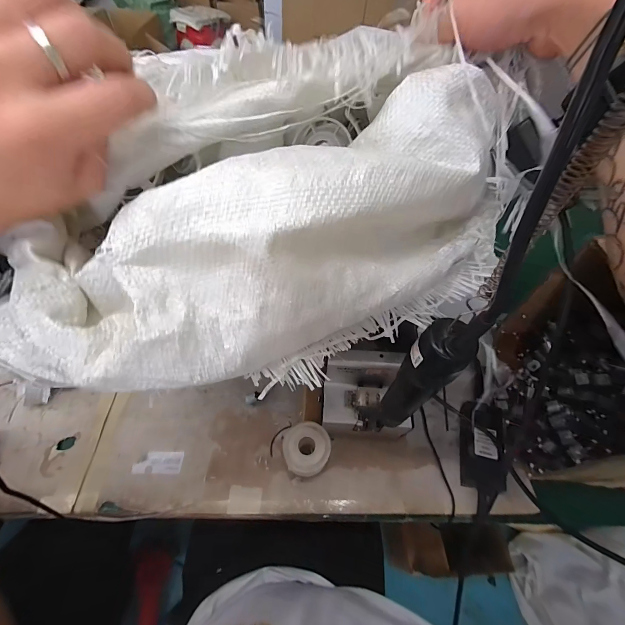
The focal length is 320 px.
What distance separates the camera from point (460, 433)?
49.9cm

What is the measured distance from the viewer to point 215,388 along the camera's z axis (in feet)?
1.726

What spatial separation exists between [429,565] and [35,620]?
2.706 ft

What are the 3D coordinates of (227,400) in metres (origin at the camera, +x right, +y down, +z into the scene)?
(-0.138, 0.143, 0.513)

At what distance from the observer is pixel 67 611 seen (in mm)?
521

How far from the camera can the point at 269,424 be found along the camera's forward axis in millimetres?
497

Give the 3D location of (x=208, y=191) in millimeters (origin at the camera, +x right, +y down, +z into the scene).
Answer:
(-50, -58, 153)

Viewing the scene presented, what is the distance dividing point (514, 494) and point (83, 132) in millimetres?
582

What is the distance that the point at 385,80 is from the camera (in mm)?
213

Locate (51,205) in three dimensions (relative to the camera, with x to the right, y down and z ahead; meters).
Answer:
(-0.148, -0.061, 0.180)

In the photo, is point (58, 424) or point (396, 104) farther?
point (58, 424)

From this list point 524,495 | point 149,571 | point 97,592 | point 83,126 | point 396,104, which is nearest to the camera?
point 83,126

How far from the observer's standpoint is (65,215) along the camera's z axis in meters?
0.209

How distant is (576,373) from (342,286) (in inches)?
18.02

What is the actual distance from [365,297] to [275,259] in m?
0.067

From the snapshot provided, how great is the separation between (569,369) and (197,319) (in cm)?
53.7

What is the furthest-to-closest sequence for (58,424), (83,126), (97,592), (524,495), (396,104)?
(97,592), (58,424), (524,495), (396,104), (83,126)

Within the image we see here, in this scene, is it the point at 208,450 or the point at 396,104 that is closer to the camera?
the point at 396,104

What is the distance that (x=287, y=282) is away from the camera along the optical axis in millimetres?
164

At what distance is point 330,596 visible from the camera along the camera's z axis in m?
0.333

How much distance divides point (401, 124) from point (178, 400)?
482mm

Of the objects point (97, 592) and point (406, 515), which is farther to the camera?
point (97, 592)

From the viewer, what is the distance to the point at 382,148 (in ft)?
0.696
